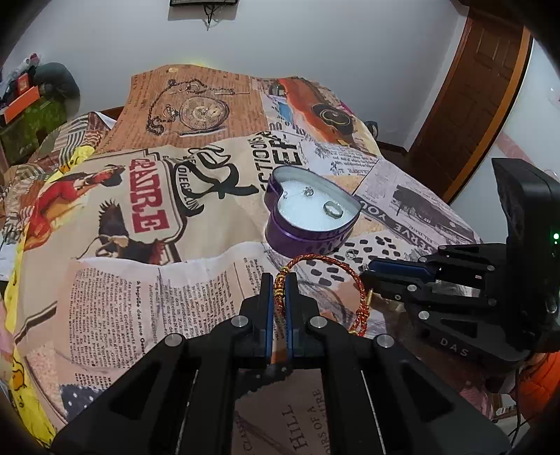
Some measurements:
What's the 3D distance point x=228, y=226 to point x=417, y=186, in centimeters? 34 centimeters
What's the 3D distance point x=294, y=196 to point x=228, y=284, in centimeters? 11 centimeters
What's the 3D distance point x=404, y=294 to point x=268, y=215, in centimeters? 14 centimeters
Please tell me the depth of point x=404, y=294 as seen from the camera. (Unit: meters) 0.12 meters
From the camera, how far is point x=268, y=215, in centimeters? 21 centimeters
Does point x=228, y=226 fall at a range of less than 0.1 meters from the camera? No
